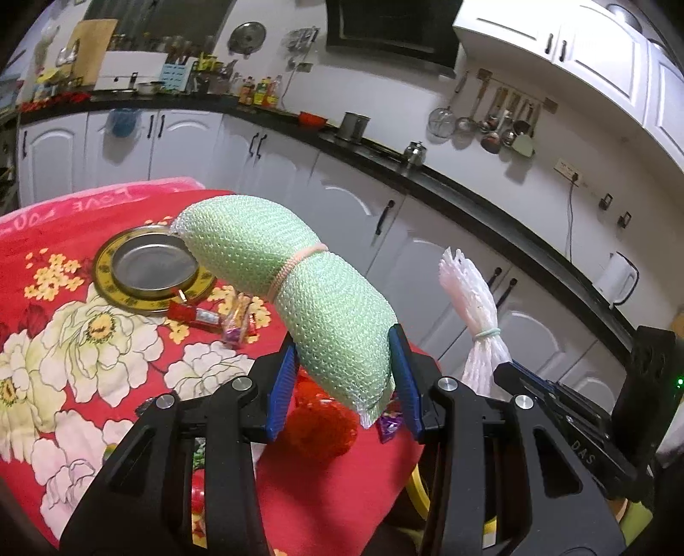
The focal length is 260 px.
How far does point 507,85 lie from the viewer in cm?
85.5

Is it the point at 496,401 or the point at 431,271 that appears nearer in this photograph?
the point at 496,401

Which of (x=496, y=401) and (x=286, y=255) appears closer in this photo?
(x=496, y=401)

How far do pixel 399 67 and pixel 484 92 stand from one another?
1.698ft

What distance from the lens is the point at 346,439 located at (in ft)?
0.69

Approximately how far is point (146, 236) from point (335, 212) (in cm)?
71.9

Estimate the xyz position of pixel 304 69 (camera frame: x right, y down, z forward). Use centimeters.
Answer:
(-27.8, -149.0, 150.4)

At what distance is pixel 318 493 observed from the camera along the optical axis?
17.7cm

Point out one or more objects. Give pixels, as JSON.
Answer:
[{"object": "red floral cloth", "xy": [107, 342]}]

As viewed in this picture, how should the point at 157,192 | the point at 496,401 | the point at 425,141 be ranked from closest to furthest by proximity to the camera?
the point at 496,401 → the point at 157,192 → the point at 425,141

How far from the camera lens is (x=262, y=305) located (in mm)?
348

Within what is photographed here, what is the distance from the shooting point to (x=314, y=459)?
20.6 cm

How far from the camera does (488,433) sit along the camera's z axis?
0.197ft

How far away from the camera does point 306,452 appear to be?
196 millimetres

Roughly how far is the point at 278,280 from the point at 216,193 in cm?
52.8

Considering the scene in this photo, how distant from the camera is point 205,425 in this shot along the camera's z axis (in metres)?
0.06

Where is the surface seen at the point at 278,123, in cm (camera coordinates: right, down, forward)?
(-28.9, -67.4, 103.2)

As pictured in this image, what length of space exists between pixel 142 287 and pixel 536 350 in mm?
965
